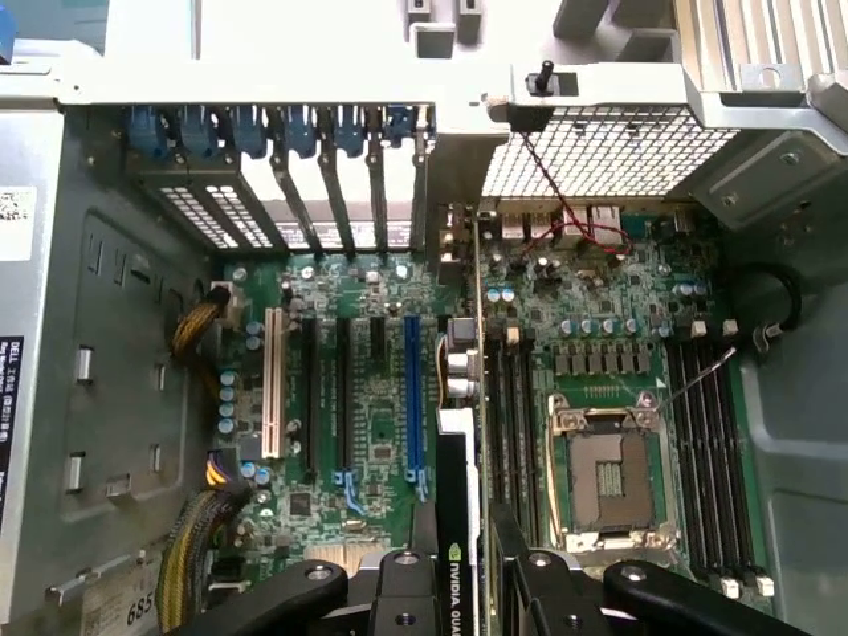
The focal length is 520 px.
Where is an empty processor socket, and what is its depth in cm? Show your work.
Pixel: (608, 478)
Opposite edges: (607, 435), (614, 530)
Span in the image = sqrt((614 - 607)**2 + (530 - 435)**2) = 95 px
Actual span ~ 5.5 cm
Depth = focal length * actual span / span in the image = 520 * 5.5 / 95 = 30.1 cm
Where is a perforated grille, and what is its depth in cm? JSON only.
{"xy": [610, 159], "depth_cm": 26.2}
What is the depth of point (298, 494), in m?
0.30
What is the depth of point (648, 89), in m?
0.19
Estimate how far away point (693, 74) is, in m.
0.39
